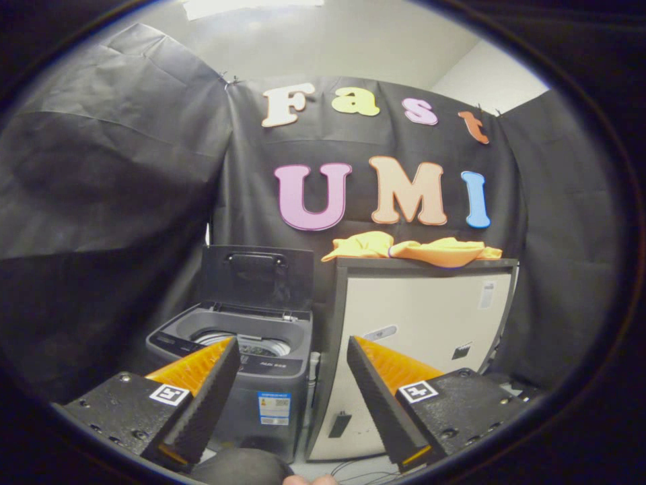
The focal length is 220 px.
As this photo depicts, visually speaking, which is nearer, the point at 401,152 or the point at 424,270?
the point at 424,270

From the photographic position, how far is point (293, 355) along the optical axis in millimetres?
412

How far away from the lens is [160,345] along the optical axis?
32.8cm

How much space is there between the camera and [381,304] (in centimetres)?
32.1

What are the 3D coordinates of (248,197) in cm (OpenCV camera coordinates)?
(-30.7, -21.8, 86.9)

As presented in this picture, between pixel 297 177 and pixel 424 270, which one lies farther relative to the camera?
pixel 297 177

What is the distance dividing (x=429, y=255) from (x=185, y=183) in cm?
70.2

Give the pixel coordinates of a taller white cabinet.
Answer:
(421, 317)

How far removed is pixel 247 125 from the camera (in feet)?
2.727

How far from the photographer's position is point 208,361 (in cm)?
9.5

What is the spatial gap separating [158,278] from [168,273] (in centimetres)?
4.9

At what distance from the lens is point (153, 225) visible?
48.2 centimetres

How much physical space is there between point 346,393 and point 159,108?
3.175ft

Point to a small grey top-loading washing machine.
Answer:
(239, 350)

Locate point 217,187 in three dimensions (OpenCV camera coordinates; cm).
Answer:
(-40.5, -25.2, 76.9)

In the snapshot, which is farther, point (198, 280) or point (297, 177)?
point (297, 177)

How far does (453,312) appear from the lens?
12.59 inches

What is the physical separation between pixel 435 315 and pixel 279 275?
437mm

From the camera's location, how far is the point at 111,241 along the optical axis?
337mm
